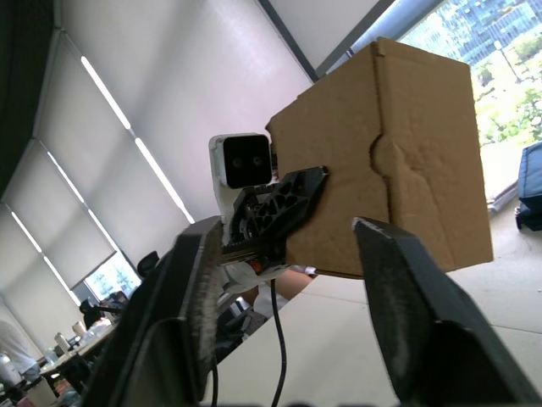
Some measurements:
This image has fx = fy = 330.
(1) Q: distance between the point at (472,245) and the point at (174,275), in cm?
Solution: ~12.4 centimeters
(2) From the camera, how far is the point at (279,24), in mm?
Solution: ~1230 millimeters
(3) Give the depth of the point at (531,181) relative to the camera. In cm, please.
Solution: ~45.7 centimeters
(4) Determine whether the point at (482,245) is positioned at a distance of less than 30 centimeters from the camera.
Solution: yes
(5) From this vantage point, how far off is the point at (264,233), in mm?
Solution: ~211 millimeters
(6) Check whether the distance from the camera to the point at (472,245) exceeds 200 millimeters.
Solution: no
